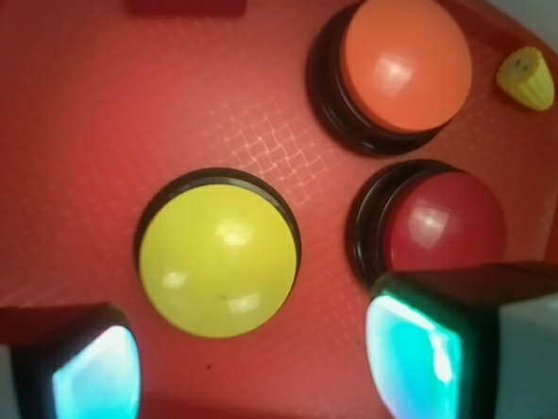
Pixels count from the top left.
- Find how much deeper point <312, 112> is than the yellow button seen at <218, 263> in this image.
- 41 millimeters.
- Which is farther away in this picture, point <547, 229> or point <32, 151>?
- Point <547, 229>.
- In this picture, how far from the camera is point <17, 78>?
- 143 millimeters.
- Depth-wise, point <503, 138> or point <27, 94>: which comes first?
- Point <27, 94>.
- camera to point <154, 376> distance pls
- 166 millimeters.
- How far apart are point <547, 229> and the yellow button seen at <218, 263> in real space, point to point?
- 232 millimeters.
